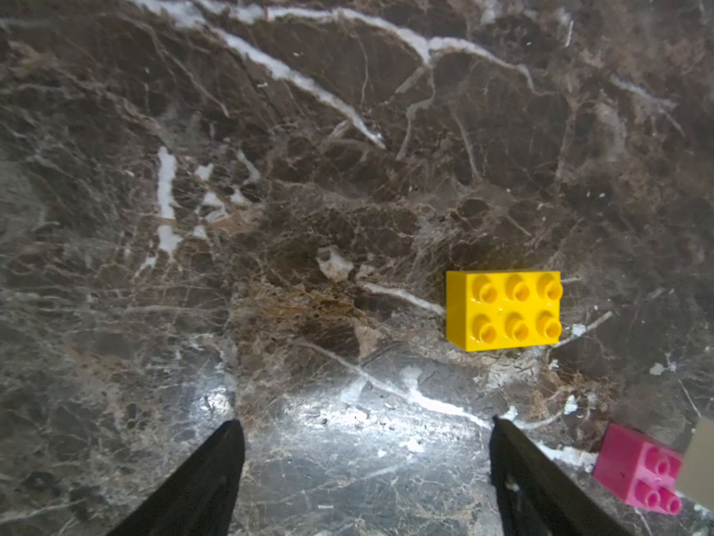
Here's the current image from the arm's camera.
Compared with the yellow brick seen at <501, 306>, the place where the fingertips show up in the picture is lower.
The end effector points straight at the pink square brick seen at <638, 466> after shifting 6 in right and 3 in down.
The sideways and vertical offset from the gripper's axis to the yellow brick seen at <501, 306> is 2 in right and 1 in up.
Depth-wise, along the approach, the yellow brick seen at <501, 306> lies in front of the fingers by 2 in.
